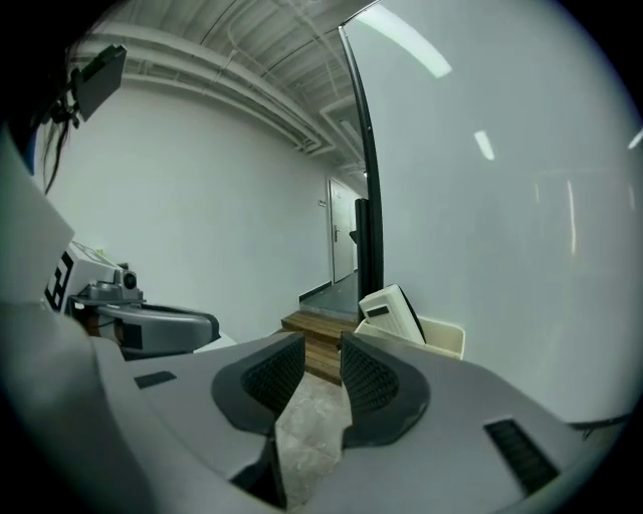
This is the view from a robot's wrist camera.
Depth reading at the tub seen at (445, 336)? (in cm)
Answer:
14
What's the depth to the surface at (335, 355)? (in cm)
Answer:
126
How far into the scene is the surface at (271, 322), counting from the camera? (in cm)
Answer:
175
